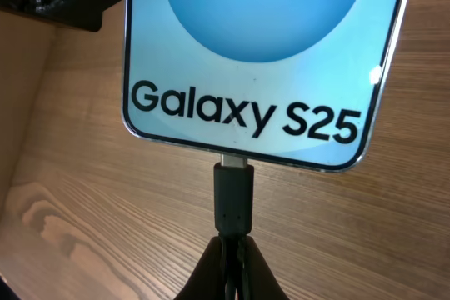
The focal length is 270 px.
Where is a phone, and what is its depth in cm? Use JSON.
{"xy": [255, 76], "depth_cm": 7.1}
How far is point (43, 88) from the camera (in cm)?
68.7
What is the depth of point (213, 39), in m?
0.072
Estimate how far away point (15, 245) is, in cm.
61.9
